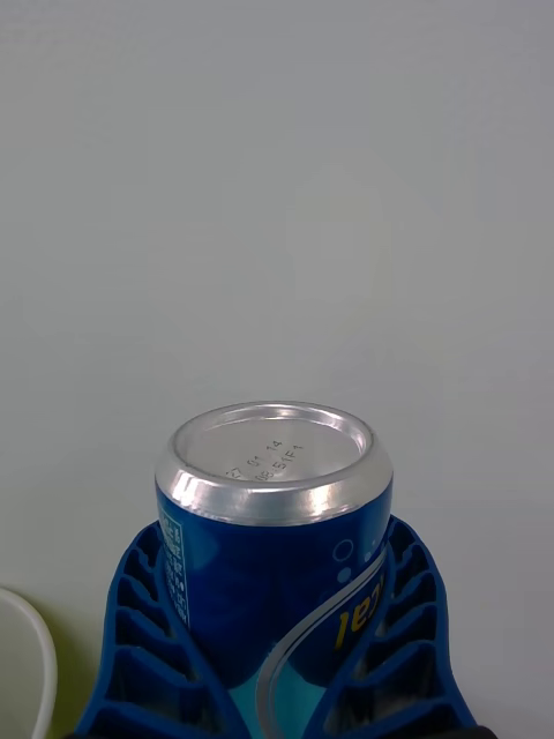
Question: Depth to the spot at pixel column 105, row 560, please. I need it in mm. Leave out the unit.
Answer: 260

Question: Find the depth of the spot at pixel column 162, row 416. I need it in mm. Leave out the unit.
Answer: 216

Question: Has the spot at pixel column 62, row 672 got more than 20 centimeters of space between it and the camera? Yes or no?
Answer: Yes.

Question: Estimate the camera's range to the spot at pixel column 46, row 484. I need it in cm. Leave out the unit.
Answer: 25.0

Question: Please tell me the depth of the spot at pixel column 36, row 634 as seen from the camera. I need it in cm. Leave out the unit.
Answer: 25.9

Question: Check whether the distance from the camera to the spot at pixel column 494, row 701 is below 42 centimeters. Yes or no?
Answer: Yes.

